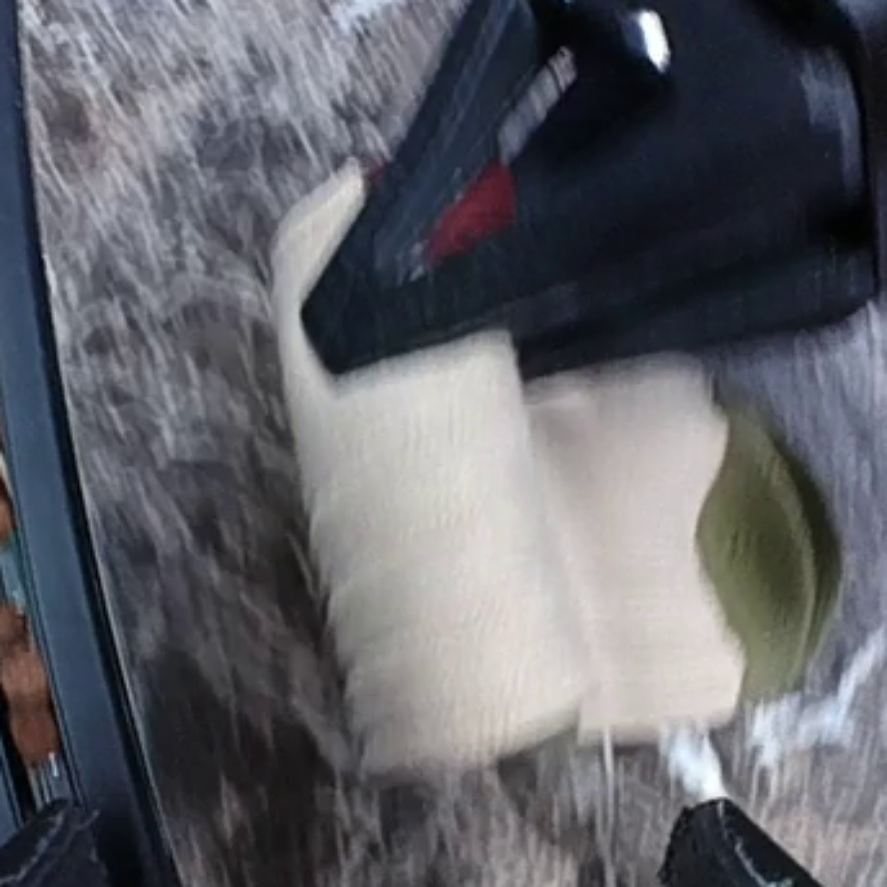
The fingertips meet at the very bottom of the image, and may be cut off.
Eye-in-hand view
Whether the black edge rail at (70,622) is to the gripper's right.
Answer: No
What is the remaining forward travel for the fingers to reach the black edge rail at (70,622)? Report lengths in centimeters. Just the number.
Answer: 3.3
